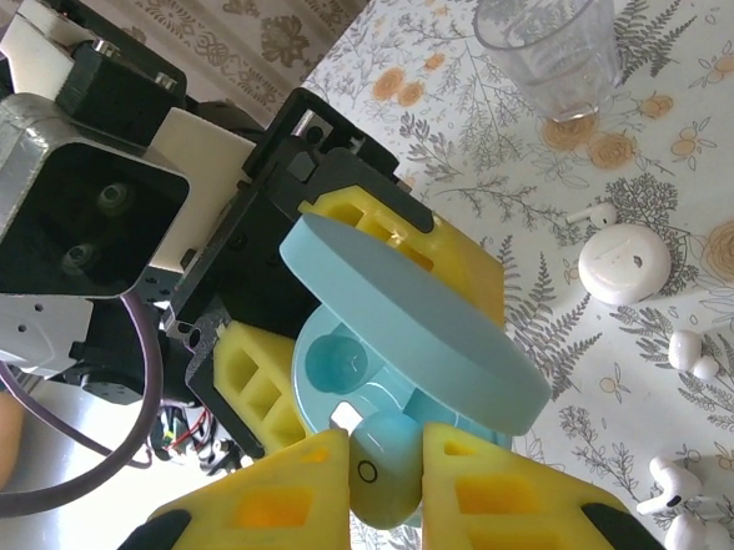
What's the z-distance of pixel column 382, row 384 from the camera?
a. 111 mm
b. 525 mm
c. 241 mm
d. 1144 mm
a
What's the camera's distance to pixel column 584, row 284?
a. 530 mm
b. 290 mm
b
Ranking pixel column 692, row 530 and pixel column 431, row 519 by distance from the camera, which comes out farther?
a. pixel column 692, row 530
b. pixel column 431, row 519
a
